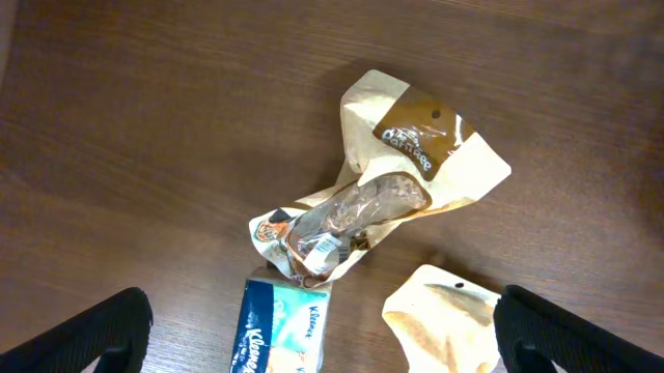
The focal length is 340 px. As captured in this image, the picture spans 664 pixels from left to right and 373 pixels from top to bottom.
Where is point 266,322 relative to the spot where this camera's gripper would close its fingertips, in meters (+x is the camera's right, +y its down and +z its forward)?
(-0.055, 0.080, 0.187)

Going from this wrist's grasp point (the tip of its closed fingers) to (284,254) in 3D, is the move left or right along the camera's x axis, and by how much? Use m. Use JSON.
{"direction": "left", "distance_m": 0.042}

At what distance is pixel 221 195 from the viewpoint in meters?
0.347

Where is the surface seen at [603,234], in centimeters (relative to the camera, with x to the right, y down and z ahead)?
(25.6, 4.5, 31.5)

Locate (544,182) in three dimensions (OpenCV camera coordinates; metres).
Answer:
(0.202, -0.004, 0.320)

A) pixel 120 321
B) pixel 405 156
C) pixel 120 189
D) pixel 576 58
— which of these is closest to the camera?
pixel 120 321

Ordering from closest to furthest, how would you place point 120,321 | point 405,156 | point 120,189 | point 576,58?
point 120,321, point 405,156, point 576,58, point 120,189

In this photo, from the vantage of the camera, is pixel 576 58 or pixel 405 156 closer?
pixel 405 156

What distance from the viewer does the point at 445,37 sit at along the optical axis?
12.95 inches

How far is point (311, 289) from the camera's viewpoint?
286 mm

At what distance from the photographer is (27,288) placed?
0.364 metres

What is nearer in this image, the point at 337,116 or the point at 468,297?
the point at 468,297

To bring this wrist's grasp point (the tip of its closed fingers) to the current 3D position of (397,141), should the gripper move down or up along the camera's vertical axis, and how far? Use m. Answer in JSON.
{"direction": "up", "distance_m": 0.074}

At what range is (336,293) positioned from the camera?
33.5cm

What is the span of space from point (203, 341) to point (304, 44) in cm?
32.3

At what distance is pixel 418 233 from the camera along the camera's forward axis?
329 mm

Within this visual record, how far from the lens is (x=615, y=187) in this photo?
12.36 inches

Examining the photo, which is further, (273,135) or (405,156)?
(273,135)

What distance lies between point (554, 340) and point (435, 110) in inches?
9.56

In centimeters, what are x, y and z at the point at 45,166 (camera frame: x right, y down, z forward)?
(-31.4, -2.3, 36.4)

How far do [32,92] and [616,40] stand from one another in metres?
0.601

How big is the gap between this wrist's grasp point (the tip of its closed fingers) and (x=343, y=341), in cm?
26.8

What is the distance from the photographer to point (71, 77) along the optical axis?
1.189 feet

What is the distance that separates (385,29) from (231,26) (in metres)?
0.158

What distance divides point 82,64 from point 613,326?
0.599 m

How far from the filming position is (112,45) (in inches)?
14.13

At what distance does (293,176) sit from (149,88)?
0.181 m
